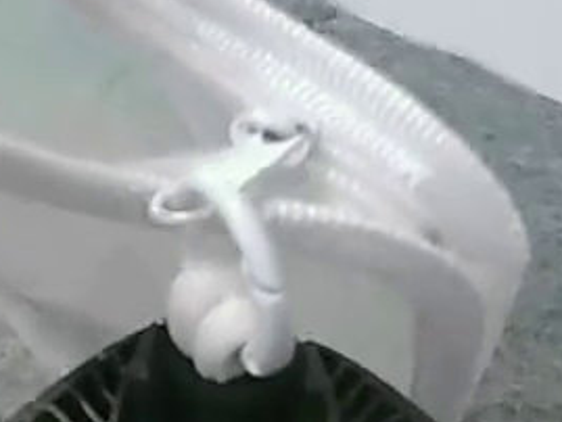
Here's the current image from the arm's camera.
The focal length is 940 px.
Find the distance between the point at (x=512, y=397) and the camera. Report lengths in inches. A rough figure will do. 13
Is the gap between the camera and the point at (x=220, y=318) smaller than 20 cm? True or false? True.
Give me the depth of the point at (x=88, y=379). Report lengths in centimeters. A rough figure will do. 12
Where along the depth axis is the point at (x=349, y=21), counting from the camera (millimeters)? 535
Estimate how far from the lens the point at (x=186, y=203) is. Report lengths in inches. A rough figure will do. 5
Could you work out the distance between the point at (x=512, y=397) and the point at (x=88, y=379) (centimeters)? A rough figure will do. 24
